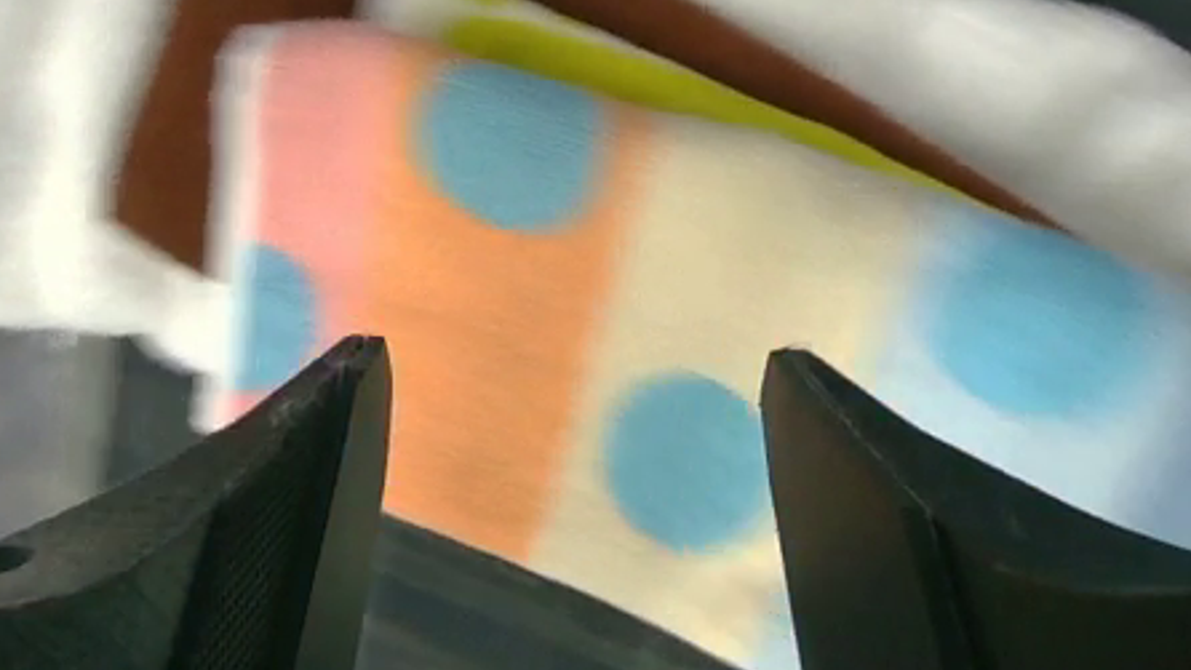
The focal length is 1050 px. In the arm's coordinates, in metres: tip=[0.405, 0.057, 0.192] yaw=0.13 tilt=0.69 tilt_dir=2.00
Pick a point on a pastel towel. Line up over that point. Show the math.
Pastel towel: at (583, 268)
Spot straight below the gripper: (681, 223)
Gap right in the picture ≈ -0.023 m
Gap up in the picture ≈ -0.011 m
Picture right, in the arm's axes = (cos(yaw), sin(yaw)) = (cos(0.13), sin(0.13)) = (0.992, 0.130)
Picture up, in the arm's axes = (-sin(yaw), cos(yaw)) = (-0.130, 0.992)
Move = gap right * picture right + gap up * picture up = -0.023 * (0.992, 0.130) + (-0.011) * (-0.130, 0.992) = (-0.021, -0.014) m
Target = tip + move = (0.405, 0.057) + (-0.021, -0.014) = (0.384, 0.043) m
Length of the move = sqrt((-0.021)^2 + (-0.014)^2) = 0.025 m
Lined up to begin with (within 0.02 m)? 0.025 >= 0.02, so no
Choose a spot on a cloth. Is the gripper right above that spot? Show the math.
Cloth: at (482, 22)
Spot straight below the gripper: (681, 223)
Gap right in the picture ≈ -0.051 m
Gap up in the picture ≈ 0.045 m
Picture right, in the arm's axes = (cos(yaw), sin(yaw)) = (cos(0.13), sin(0.13)) = (0.992, 0.130)
Picture up, in the arm's axes = (-sin(yaw), cos(yaw)) = (-0.130, 0.992)
Move = gap right * picture right + gap up * picture up = -0.051 * (0.992, 0.130) + 0.045 * (-0.130, 0.992) = (-0.056, 0.038) m
Target = tip + move = (0.405, 0.057) + (-0.056, 0.038) = (0.349, 0.095) m
Length of the move = sqrt((-0.056)^2 + 0.038^2) = 0.068 m
Lined up (within 0.02 m)? 0.068 >= 0.02, so no
